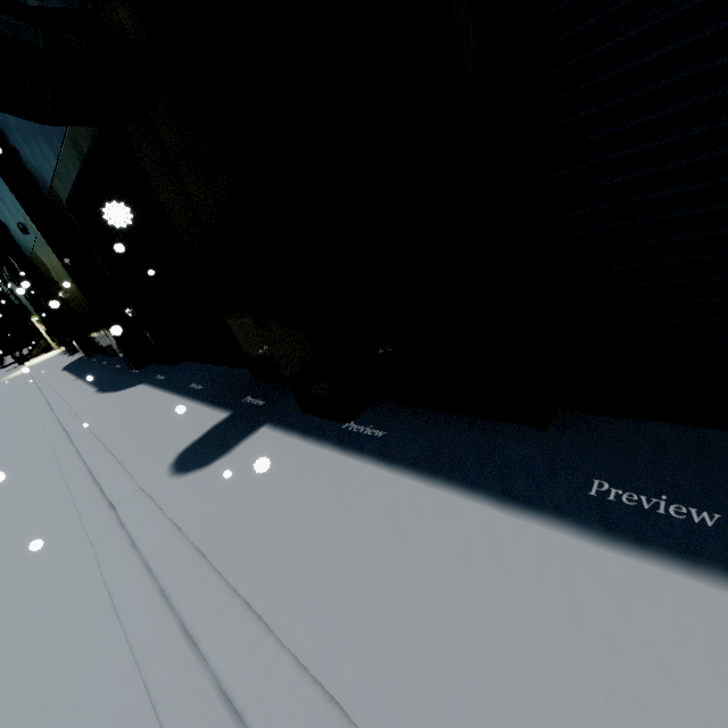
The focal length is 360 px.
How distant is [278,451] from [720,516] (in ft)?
12.5

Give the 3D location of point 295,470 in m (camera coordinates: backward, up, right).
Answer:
(-3.87, -1.13, -0.73)

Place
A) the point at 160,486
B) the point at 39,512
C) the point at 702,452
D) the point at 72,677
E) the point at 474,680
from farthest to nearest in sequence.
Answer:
the point at 39,512
the point at 160,486
the point at 72,677
the point at 702,452
the point at 474,680

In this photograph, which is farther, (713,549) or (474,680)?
(713,549)

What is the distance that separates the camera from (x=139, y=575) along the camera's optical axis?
11.7 feet

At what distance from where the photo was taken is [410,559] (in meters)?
2.51

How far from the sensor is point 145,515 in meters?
4.05

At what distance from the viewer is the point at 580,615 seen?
1.89 meters

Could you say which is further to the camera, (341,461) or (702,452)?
(341,461)

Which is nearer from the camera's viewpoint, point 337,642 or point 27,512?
point 337,642

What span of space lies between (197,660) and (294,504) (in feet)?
4.13

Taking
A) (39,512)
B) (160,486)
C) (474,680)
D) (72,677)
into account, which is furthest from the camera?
(39,512)

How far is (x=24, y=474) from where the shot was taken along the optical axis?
750cm

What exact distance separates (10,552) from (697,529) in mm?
7525

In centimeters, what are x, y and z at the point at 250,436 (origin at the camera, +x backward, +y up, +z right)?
(-491, -97, -153)

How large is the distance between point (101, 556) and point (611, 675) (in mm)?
4756

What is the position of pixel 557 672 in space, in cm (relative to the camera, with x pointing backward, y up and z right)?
(-173, -147, 92)

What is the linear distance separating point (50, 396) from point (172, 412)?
29.9ft

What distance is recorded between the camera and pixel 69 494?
590cm

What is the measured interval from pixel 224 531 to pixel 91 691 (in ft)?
4.45

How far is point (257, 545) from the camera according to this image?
3.12 m

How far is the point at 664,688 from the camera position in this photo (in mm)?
1562

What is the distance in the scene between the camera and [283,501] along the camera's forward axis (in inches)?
138
